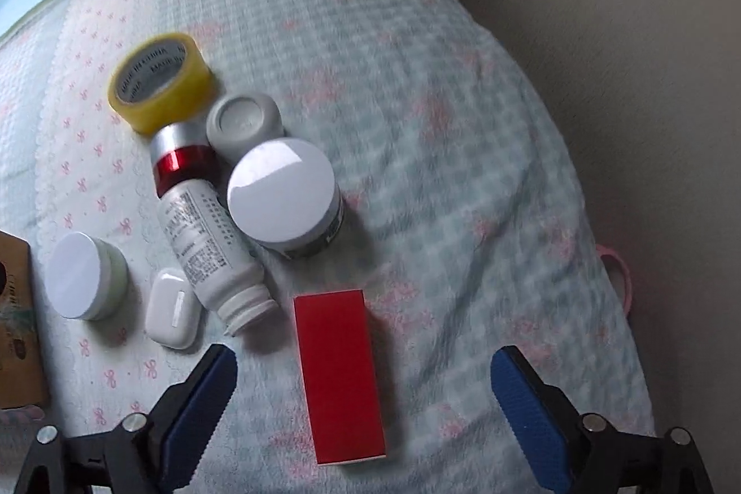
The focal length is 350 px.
Question: What width must the gripper clear to close on the red box at pixel <331, 323> (mm)? Tell me briefly.
Answer: Roughly 40 millimeters.

Question: Tell me how far it is between the yellow tape roll at pixel <174, 95> and the red box at pixel <331, 323>. (Unit: mm) Tell me briefly.
Answer: approx 223 millimeters

Question: How far back from the lens is the red box at pixel <331, 323> (mm)? Tell me briefly.
Answer: Around 194 millimeters.

